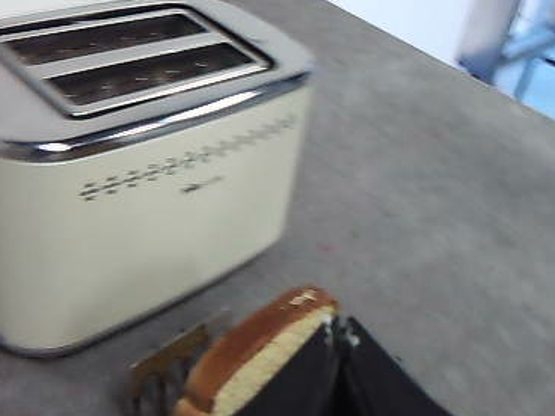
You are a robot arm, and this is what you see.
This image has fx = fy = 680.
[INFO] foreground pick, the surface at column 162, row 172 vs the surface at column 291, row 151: the surface at column 162, row 172
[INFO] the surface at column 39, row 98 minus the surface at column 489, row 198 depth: -32.6 centimeters
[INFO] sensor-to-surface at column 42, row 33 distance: 47.2 centimeters
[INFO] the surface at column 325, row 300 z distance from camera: 37.2 centimeters
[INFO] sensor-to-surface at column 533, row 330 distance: 57.5 centimeters
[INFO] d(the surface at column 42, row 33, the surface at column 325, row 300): 26.5 centimeters
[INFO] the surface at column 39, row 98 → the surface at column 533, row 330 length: 42.8 centimeters
